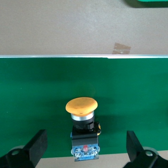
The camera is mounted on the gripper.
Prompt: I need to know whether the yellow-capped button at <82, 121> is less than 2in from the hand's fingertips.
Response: Yep.

